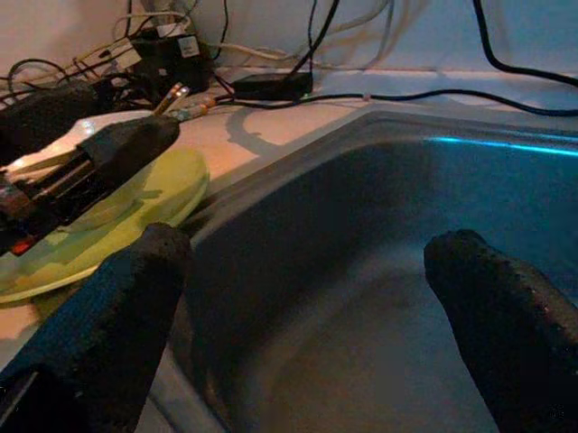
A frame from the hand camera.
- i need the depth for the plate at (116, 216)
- The camera is 0.280 m from the plate at (116, 216).
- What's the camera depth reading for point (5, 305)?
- About 0.221 m.
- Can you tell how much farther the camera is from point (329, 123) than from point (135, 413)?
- 0.383 m behind.
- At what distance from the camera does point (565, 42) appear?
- Roughly 0.346 m from the viewpoint.
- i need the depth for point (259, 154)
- Close to 0.397 m.
